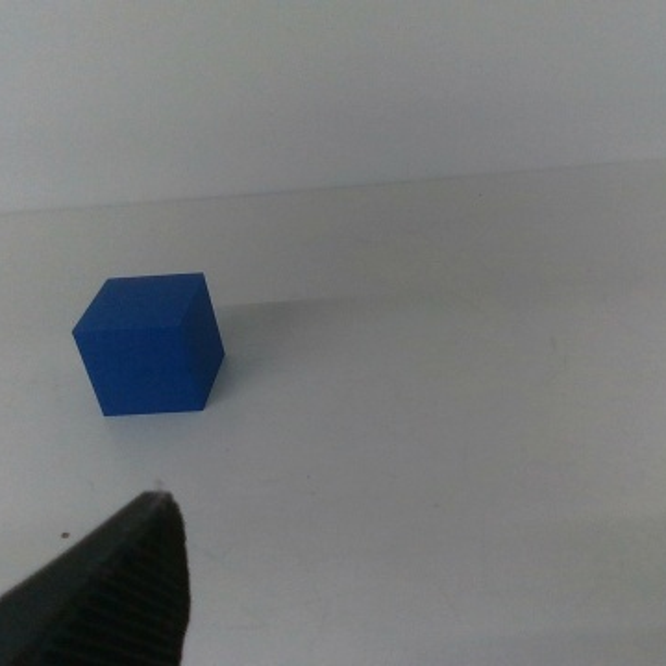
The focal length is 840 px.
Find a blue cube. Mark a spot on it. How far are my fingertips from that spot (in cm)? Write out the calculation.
Where the fingertips would meet: at (443, 554), depth ~ 11.9 cm
Blue cube: at (147, 330), depth ~ 38.9 cm
Forward = object depth - fingertip depth = 38.9 - 11.9 = 27.0 cm
Right of the fingertips ~ -12.2 cm
Down from the fingertips ~ -3.2 cm
Total distance = sqrt(forward**2 + right**2 + down**2) = sqrt(27.0**2 + (-12.2)**2 + (-3.2)**2) = 29.8 cm
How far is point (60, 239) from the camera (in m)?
0.608
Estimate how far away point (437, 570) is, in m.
0.316
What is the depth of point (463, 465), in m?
0.366
